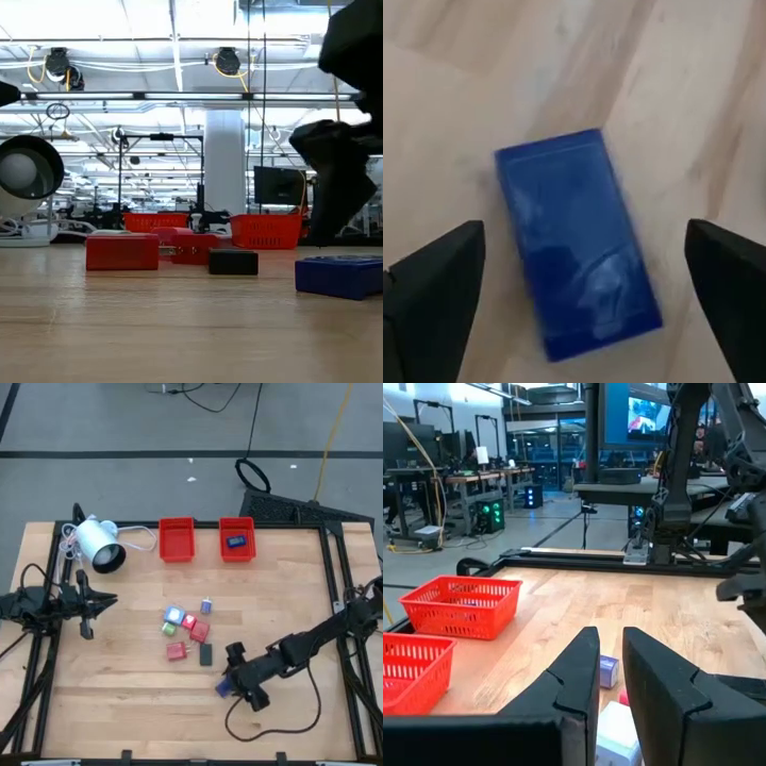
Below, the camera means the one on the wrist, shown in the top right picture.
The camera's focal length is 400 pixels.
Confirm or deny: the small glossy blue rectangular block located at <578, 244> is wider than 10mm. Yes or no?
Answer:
yes
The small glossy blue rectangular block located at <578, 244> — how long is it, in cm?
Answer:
5.8
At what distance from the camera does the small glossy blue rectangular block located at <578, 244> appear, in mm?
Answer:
109
